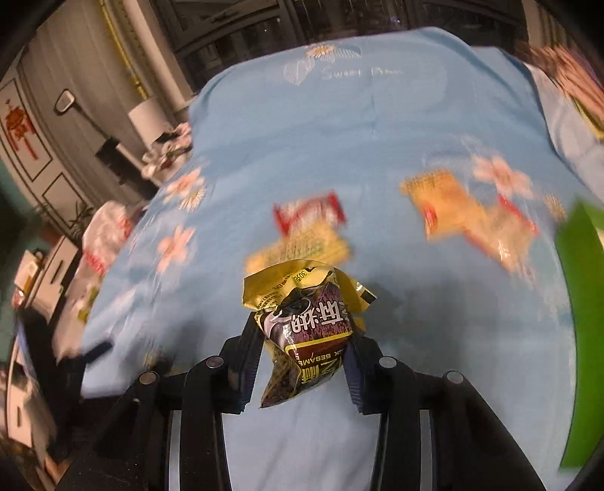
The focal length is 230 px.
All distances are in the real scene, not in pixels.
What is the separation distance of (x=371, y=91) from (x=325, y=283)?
47.1cm

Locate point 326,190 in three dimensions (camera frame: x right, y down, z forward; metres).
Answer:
(0.035, -0.092, 0.305)

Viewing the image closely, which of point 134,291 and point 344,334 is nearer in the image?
point 344,334

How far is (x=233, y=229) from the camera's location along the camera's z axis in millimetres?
308

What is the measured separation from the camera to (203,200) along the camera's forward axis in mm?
371

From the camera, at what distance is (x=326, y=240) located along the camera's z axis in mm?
234

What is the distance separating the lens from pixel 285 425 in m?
0.149

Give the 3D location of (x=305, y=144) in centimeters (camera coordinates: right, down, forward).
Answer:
(1.0, -21.0, 39.5)

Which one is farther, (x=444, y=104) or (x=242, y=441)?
(x=444, y=104)

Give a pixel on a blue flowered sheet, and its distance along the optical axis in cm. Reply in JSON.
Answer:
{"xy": [340, 125], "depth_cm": 41.0}

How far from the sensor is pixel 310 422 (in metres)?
0.147

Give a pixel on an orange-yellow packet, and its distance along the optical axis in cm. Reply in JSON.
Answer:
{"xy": [468, 215], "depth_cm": 19.8}

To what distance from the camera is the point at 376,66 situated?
0.353 metres

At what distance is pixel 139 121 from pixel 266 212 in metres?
1.013

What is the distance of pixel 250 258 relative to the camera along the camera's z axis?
251 millimetres

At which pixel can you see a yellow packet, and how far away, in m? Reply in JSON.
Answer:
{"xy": [302, 246], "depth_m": 0.238}

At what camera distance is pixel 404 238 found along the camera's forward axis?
0.228 m

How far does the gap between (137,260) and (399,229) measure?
0.410 meters

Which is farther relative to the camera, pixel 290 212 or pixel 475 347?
pixel 290 212

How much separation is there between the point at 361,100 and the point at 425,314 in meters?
0.439
